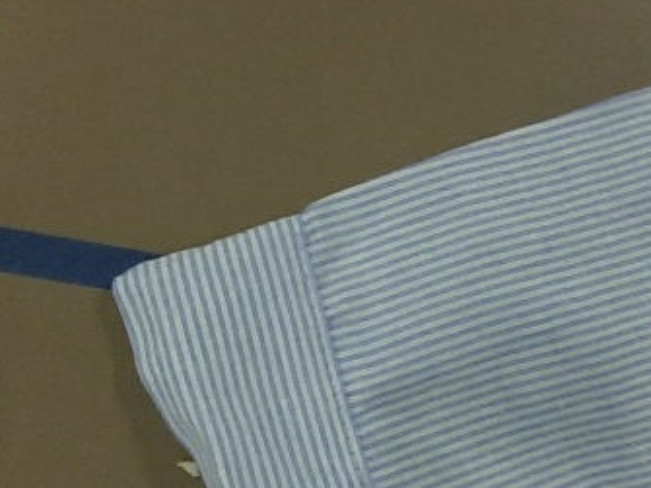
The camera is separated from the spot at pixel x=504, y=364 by 20 centimetres.
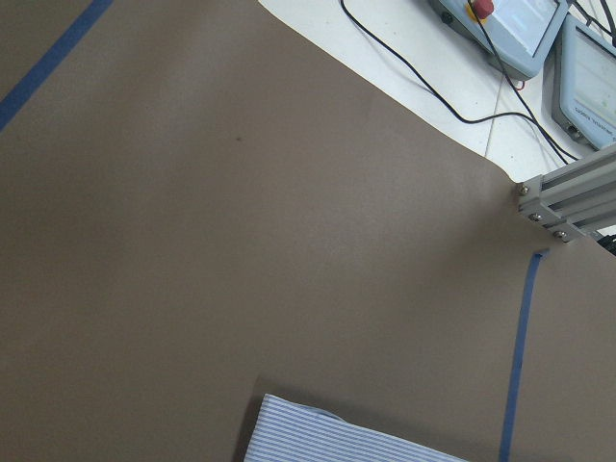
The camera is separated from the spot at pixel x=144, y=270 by 26 centimetres.
